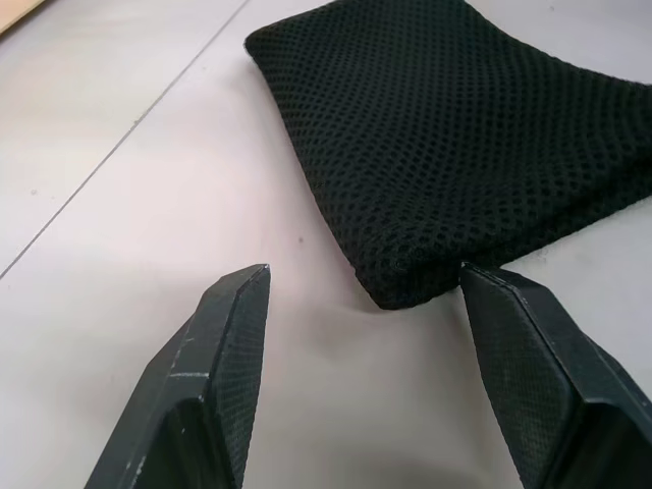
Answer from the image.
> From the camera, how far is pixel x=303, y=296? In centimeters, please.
I'd say 11.0 centimeters.
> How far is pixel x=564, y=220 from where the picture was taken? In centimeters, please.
About 10.4 centimeters.
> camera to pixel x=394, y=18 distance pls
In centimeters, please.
Estimated at 16.3 centimeters.
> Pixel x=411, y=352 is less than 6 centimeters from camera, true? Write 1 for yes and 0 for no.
0
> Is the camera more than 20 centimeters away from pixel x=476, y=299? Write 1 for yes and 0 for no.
0
